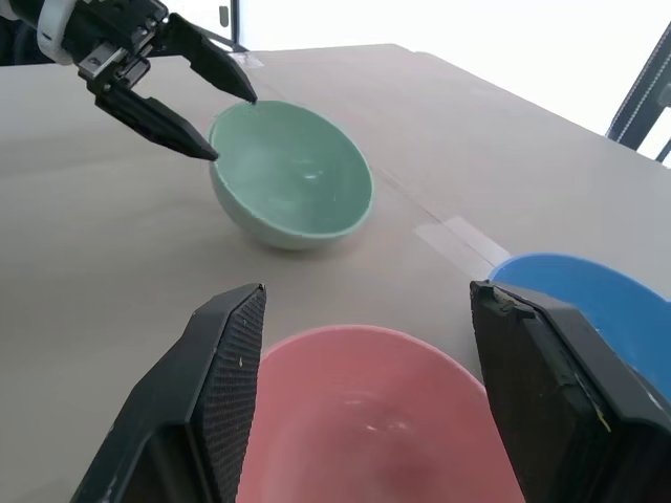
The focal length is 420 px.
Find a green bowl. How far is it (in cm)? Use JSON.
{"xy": [295, 173], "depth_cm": 37.8}
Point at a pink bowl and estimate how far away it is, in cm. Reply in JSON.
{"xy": [367, 420], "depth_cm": 21.9}
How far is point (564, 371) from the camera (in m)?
0.063
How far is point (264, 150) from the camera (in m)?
0.361
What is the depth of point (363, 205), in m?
0.329
